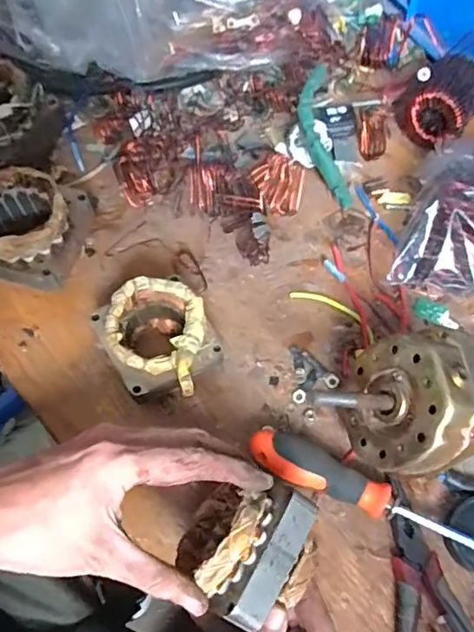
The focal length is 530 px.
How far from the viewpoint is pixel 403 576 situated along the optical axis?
12.53 inches

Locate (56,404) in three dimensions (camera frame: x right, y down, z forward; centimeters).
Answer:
(-13.4, 7.0, 40.0)

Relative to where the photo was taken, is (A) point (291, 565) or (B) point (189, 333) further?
(B) point (189, 333)

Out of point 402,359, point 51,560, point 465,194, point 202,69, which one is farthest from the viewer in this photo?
point 202,69

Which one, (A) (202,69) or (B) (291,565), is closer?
(B) (291,565)

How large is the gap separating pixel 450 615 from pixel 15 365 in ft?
1.19

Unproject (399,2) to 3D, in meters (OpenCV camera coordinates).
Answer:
(0.166, -0.301, 0.591)

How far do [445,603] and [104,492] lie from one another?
0.760 ft

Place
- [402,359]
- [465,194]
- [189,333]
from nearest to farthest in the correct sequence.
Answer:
[402,359]
[189,333]
[465,194]

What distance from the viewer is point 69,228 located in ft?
1.40

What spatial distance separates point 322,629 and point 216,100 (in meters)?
0.46

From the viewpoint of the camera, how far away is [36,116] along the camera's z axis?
0.47 meters

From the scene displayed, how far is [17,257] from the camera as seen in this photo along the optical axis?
40.9 centimetres

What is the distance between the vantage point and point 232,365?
1.351 feet

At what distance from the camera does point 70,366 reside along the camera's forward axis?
1.358 ft

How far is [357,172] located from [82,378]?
298 mm

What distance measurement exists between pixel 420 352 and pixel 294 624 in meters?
0.18

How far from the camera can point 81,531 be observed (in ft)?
0.86

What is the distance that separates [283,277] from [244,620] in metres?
0.28

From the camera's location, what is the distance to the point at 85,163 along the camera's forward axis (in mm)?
523

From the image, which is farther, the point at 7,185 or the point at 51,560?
the point at 7,185

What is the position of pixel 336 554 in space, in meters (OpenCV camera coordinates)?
(0.070, 0.168, 0.339)

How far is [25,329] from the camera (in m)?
0.43
